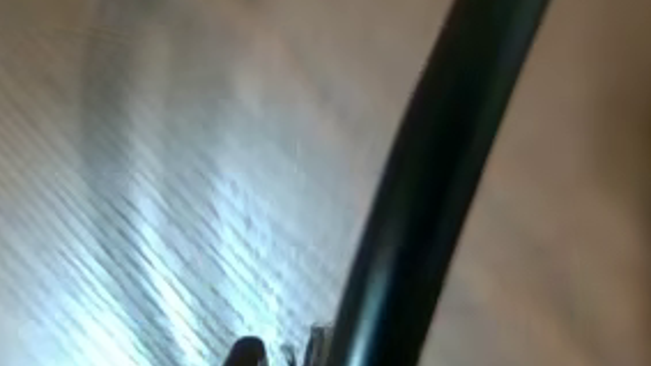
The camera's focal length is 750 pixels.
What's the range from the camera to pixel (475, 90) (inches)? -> 2.7 in
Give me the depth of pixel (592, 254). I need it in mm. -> 177 mm
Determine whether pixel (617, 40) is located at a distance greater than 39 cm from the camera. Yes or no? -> no
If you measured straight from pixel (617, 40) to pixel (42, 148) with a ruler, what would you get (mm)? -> 153 mm
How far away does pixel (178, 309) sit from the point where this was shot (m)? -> 0.205 m
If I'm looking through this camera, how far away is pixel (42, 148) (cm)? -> 20.9 cm
